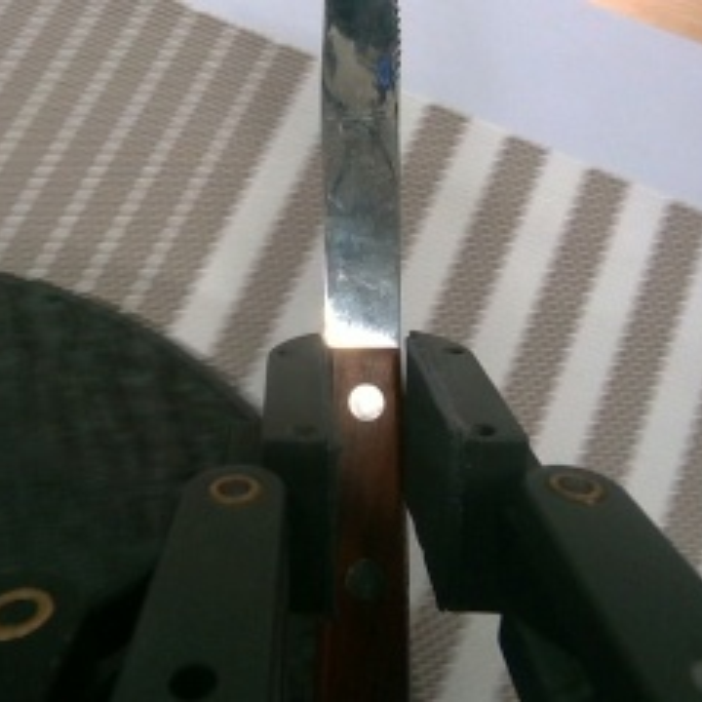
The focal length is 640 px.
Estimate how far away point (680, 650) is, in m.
0.048
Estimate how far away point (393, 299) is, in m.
0.095
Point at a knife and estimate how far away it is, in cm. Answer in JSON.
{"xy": [361, 653], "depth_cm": 8.4}
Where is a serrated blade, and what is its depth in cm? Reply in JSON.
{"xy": [378, 317], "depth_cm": 9.5}
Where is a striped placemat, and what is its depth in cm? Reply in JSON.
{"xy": [62, 141], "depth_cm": 16.7}
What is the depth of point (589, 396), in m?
0.152
